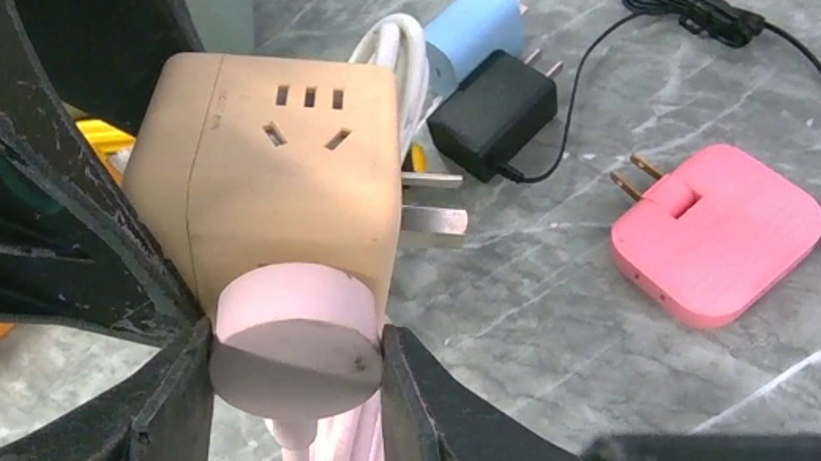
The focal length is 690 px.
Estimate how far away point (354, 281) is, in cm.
13.8
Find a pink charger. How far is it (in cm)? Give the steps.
Location: (719, 232)
Edges: (640, 158), (770, 287)
Apparent size = √((770 - 640)² + (287 - 158)²) = 183 px
True size ≈ 7.1 cm
Depth = focal length · true size / apparent size = 690 · 7.1 / 183 = 26.8 cm
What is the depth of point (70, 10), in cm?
16.4
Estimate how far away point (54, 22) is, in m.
0.17
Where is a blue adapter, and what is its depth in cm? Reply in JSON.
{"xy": [479, 22], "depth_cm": 30.6}
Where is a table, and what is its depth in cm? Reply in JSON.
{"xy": [597, 356], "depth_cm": 27.1}
